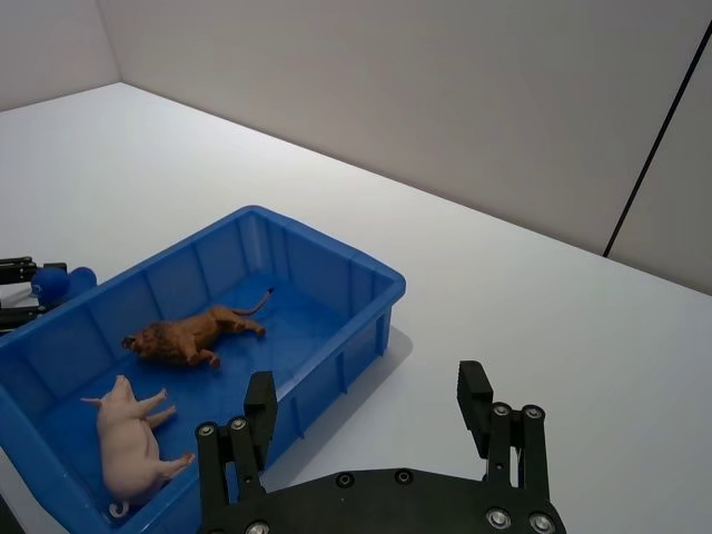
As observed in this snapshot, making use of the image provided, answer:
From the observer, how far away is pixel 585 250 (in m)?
0.483

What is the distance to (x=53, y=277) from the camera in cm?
37.9

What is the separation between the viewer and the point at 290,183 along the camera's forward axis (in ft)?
1.935

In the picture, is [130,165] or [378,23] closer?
[378,23]

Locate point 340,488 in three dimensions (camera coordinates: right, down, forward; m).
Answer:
(-0.003, 0.056, 0.109)

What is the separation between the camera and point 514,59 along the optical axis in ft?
1.424

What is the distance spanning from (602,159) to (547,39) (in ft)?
0.414

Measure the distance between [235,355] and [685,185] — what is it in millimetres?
427

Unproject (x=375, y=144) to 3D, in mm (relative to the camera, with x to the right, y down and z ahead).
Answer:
(30, -169, 598)

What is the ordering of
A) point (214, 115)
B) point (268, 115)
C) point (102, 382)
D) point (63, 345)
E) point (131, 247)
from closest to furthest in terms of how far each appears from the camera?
1. point (63, 345)
2. point (102, 382)
3. point (131, 247)
4. point (268, 115)
5. point (214, 115)

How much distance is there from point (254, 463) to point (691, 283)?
1.554 feet

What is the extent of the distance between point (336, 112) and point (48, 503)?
0.538 metres

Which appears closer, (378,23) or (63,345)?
(63,345)

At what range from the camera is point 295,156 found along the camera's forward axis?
2.137 feet

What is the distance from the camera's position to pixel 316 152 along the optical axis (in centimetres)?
65.9

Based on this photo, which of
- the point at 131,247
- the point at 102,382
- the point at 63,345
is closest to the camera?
the point at 63,345

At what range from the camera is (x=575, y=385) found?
13.43 inches

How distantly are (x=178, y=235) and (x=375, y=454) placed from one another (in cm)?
34.1

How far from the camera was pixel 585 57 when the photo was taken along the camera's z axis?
39.5cm

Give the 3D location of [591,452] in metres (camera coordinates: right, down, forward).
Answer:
(0.164, 0.127, 0.300)

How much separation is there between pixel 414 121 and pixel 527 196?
165 millimetres

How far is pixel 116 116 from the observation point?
76.4 cm

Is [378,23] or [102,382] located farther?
[378,23]
